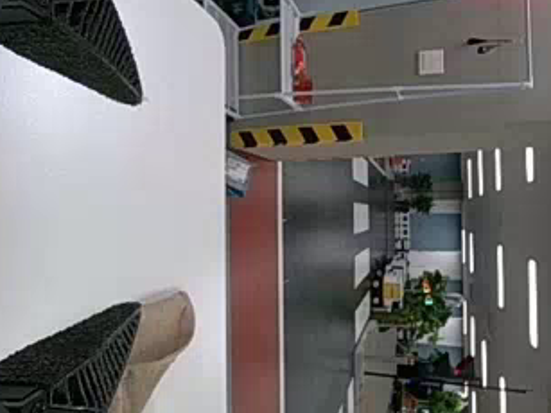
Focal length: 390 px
What's the distance from my viewpoint to the spot at pixel (31, 185) (metres)?
0.32

What is the depth value of the spot at pixel (539, 110) (metres)?
1.78

How long would a straight line from the spot at pixel (340, 87) to the spot at pixel (17, 289) be (metres)?
2.04

Looking at this photo, would you say the spot at pixel (228, 85) is nearer to the camera than the spot at pixel (17, 289)?
No

Guess how far the spot at pixel (155, 81) is from the lens. [metres]
0.46

Tell me the distance between the camera and the spot at pixel (234, 103). [metres]
2.26

